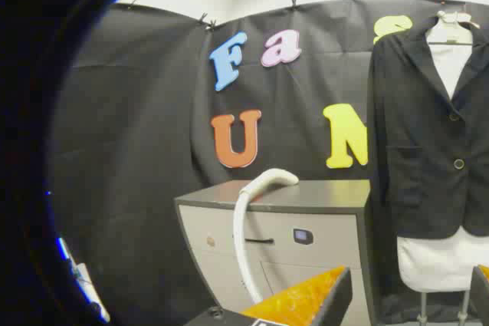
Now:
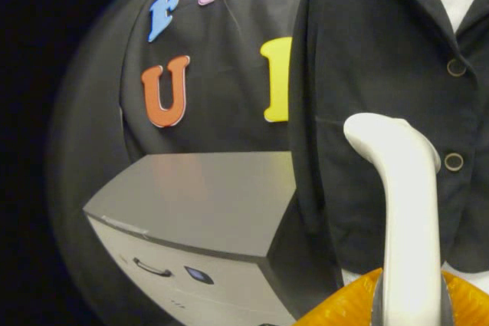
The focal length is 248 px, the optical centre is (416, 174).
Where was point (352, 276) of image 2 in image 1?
[405, 243]
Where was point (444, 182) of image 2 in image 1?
[455, 176]
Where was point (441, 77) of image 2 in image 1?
[446, 122]
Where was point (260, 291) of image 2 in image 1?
[348, 245]
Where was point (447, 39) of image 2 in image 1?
[447, 102]
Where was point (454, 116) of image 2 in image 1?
[455, 141]
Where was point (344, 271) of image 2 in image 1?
[400, 238]
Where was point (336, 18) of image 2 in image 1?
[392, 95]
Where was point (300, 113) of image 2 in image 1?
[374, 147]
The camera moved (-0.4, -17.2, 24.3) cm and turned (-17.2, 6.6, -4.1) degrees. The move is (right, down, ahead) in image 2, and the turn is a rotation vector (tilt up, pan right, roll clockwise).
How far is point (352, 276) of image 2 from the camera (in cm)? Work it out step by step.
In image 1: (405, 243)
Lens distortion: too large to triangulate
Depth by eye ~ 33.8 cm
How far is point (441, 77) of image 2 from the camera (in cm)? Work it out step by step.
In image 1: (446, 122)
Lens distortion: too large to triangulate
Depth by eye ~ 25.7 cm
